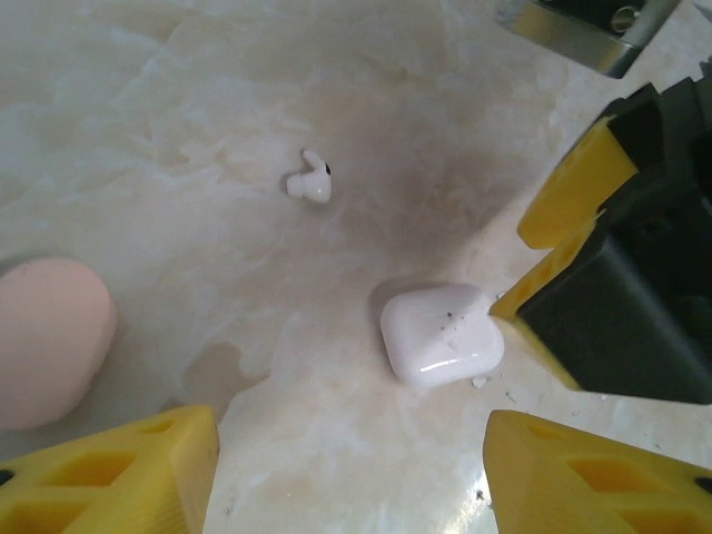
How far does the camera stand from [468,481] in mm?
200

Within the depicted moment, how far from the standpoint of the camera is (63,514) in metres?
0.058

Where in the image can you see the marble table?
(167,89)

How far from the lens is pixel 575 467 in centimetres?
7.0

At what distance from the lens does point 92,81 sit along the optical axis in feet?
0.697

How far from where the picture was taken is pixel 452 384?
0.215 meters

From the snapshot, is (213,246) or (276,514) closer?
(276,514)

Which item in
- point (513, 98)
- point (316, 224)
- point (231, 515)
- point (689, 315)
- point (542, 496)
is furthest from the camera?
point (513, 98)

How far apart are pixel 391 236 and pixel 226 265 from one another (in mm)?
87

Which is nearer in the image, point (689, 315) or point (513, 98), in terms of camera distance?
point (689, 315)

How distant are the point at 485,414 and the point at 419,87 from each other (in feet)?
0.660

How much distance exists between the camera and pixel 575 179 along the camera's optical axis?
186 mm

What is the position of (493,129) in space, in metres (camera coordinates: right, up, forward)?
(0.096, 0.093, 0.288)

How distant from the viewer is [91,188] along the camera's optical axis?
19.5 centimetres

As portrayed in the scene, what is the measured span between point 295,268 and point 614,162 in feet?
0.474

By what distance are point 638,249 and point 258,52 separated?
0.223 metres

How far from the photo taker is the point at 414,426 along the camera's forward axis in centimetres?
20.1

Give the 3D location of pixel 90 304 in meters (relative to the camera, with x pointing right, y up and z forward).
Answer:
(-0.093, -0.012, 0.156)
